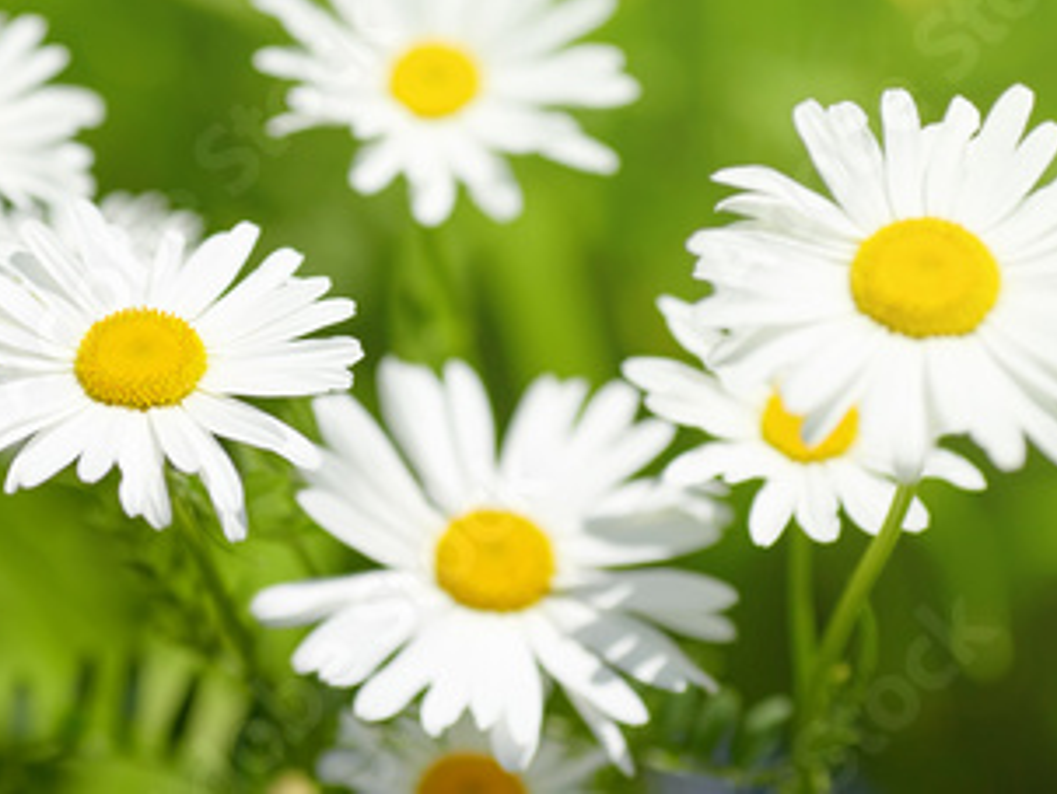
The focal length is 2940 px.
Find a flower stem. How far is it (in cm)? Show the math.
Position in the image: (841, 634)
Edges: (799, 778), (901, 484)
Size in the image = sqrt((901 - 799)**2 + (778 - 484)**2) = 311 px
Actual size ~ 3.4 cm
Distance from the camera = focal length * actual size / size in the image = 2940 * 3.4 / 311 = 32.1 cm
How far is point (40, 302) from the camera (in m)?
0.307
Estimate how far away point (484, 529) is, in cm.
32.5
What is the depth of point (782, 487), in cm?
30.8
